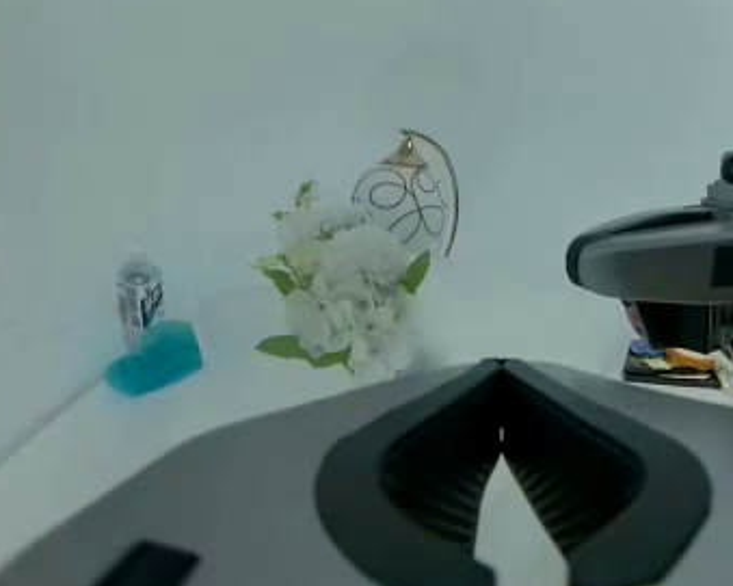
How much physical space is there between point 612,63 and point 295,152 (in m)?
0.64

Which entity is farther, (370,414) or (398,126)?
(398,126)

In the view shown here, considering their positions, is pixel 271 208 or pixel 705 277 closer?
pixel 705 277

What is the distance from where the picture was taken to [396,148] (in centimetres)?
40.7

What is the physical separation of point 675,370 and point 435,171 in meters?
0.59

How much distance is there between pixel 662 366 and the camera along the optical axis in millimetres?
465

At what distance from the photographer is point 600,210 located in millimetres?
504

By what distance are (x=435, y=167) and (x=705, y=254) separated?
1.304 feet

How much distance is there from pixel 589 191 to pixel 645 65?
313 mm

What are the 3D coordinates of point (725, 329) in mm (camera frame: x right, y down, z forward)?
(192, 38, 116)

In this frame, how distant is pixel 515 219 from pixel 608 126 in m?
0.27

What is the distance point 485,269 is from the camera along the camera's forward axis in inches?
22.68

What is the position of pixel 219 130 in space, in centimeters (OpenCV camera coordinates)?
(-28.5, -27.1, 56.8)

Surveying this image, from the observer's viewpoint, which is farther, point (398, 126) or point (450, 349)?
point (450, 349)

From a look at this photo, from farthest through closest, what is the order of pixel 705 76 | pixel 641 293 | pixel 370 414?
1. pixel 705 76
2. pixel 641 293
3. pixel 370 414

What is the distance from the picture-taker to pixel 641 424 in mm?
56

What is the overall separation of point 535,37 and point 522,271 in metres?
0.46

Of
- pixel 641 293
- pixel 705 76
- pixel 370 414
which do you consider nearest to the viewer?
pixel 370 414

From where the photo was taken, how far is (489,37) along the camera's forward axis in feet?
1.41

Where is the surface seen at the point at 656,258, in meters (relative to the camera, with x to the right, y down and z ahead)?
(0.116, -0.007, 0.099)

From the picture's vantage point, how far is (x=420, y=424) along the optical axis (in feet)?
0.26

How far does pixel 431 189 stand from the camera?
0.39m

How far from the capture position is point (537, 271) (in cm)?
56.5
